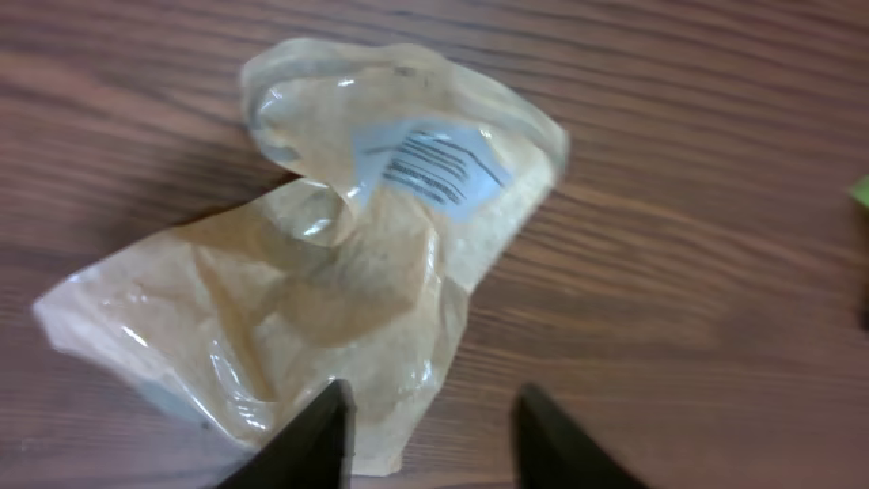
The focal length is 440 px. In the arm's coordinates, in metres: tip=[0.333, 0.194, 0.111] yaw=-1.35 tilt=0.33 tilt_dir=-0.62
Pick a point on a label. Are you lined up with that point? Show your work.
Label: at (427, 156)
Spot straight below the gripper: (384, 301)
Error right in the image ≈ 0.016 m
Error up in the image ≈ 0.051 m
Image right, in the arm's axes = (cos(yaw), sin(yaw)) = (cos(-1.35), sin(-1.35)) = (0.219, -0.976)
Image up, in the arm's axes = (-sin(yaw), cos(yaw)) = (0.976, 0.219)
Move = error right × image right + error up × image up = 0.016 × (0.219, -0.976) + 0.051 × (0.976, 0.219) = (0.053, -0.004) m
New position = tip + move = (0.333, 0.194) + (0.053, -0.004) = (0.386, 0.190) m
Distance to move = √(0.053² + (-0.004)²) = 0.053 m
Lined up (within 0.02 m)? 0.053 ≥ 0.02, so no
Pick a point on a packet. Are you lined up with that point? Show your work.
Packet: at (300, 292)
Spot straight below the gripper: (384, 301)
Error right in the image ≈ -0.029 m
Error up in the image ≈ 0.004 m
Image right, in the arm's axes = (cos(yaw), sin(yaw)) = (cos(-1.35), sin(-1.35)) = (0.219, -0.976)
Image up, in the arm's axes = (-sin(yaw), cos(yaw)) = (0.976, 0.219)
Move = error right × image right + error up × image up = -0.029 × (0.219, -0.976) + 0.004 × (0.976, 0.219) = (-0.002, 0.029) m
New position = tip + move = (0.333, 0.194) + (-0.002, 0.029) = (0.331, 0.223) m
Distance to move = √((-0.002)² + 0.029²) = 0.029 m
Lined up (within 0.02 m)? 0.029 ≥ 0.02, so no
